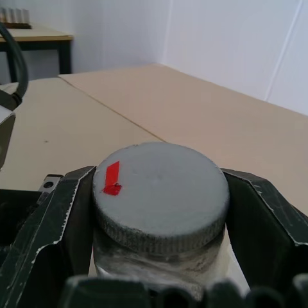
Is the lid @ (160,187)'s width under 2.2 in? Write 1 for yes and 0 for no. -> 1
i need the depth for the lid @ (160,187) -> 83 mm.
